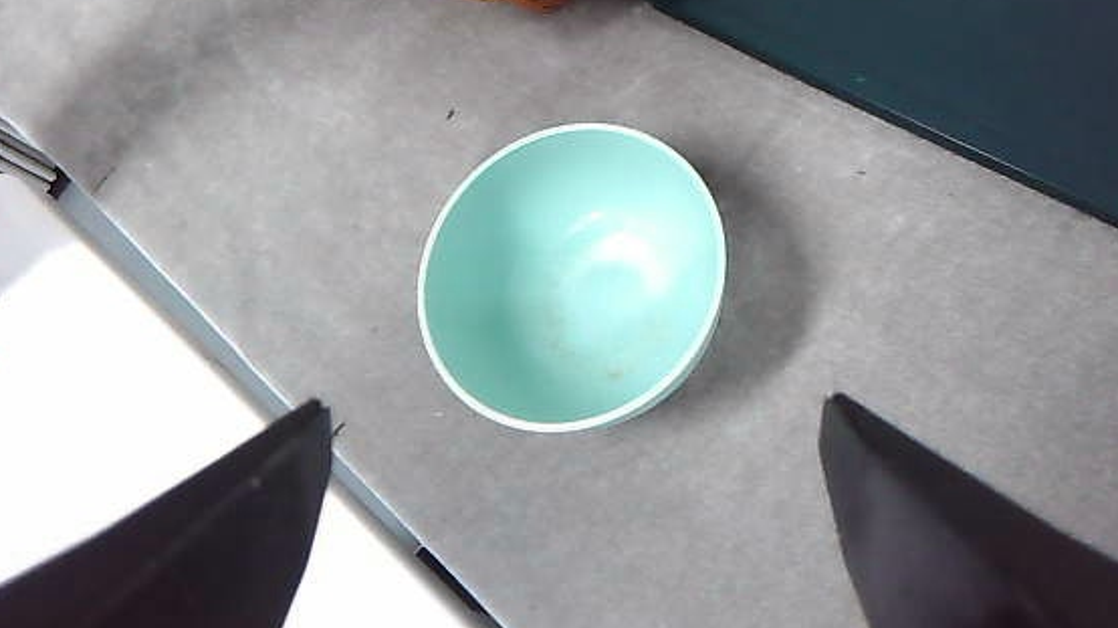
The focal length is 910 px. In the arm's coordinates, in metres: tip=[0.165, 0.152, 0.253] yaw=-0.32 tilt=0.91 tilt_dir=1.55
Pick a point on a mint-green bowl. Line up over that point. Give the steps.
Mint-green bowl: at (574, 257)
Where the gripper would land: (813, 592)
Gap right in the picture ≈ -0.083 m
Gap up in the picture ≈ 0.134 m
Picture right, in the arm's axes = (cos(yaw), sin(yaw)) = (cos(-0.32), sin(-0.32)) = (0.949, -0.315)
Picture up, in the arm's axes = (-sin(yaw), cos(yaw)) = (0.315, 0.949)
Move = gap right × picture right + gap up × picture up = -0.083 × (0.949, -0.315) + 0.134 × (0.315, 0.949) = (-0.037, 0.153) m
Target = tip + move = (0.165, 0.152) + (-0.037, 0.153) = (0.128, 0.305) m
Length of the move = √((-0.037)² + 0.153²) = 0.157 m
Lined up to begin with (within 0.02 m)? 0.157 ≥ 0.02, so no
